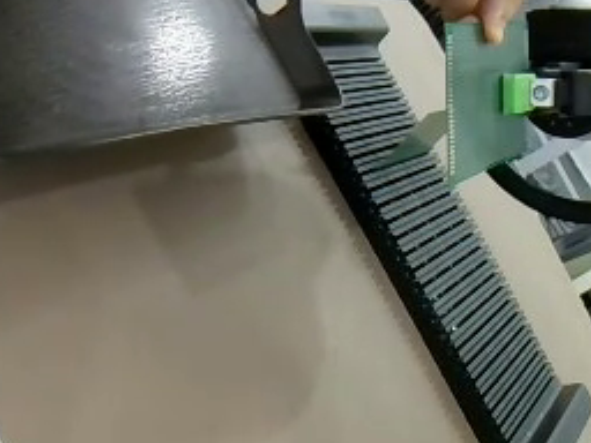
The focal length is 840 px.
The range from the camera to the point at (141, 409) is 0.450 m.
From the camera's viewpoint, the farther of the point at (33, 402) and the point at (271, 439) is the point at (271, 439).
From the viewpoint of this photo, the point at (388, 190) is 0.756 m away.
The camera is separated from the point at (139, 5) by 0.590 m.
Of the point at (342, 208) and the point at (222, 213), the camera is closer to the point at (222, 213).
